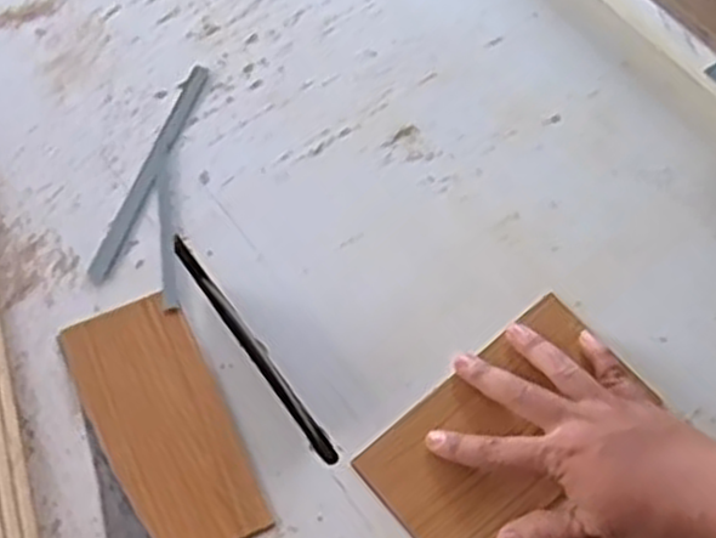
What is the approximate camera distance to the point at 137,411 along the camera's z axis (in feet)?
2.046

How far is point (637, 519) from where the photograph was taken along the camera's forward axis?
53.0 centimetres

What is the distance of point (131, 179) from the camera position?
2.304 ft

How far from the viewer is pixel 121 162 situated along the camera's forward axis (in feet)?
2.322

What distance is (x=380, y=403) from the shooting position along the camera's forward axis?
2.049 ft

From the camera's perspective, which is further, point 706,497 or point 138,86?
point 138,86

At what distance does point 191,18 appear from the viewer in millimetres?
762

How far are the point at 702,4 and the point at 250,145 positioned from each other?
0.365 m

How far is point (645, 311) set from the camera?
2.134 feet

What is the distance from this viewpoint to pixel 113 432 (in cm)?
61.7

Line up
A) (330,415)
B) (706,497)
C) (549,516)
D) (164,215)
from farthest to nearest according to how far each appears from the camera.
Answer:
(164,215) → (330,415) → (549,516) → (706,497)

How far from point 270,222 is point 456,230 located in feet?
0.446

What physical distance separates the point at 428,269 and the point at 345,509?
0.179 m

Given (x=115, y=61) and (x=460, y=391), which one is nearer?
(x=460, y=391)

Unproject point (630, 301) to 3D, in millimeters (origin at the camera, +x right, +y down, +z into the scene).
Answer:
(187, 23, 653)

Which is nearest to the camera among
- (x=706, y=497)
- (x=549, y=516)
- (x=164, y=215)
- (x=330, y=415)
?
(x=706, y=497)

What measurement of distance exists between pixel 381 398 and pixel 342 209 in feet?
0.483

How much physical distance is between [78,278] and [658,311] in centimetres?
40.5

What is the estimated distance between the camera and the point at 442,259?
0.675m

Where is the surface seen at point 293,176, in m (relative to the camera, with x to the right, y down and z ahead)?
(-0.048, -0.069, 0.701)

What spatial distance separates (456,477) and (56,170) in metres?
0.371

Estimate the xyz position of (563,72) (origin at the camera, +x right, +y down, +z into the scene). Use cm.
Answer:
(16.0, -15.3, 73.8)
